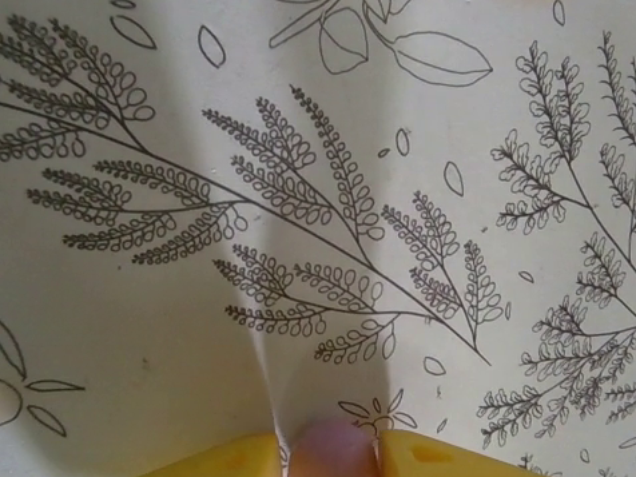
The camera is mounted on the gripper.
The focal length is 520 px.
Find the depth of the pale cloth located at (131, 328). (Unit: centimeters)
7.7
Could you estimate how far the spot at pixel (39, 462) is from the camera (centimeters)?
7.5
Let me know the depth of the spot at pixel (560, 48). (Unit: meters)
0.099
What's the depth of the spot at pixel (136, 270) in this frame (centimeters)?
7.6
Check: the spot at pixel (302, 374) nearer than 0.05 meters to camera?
no
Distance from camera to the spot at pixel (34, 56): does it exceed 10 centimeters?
no
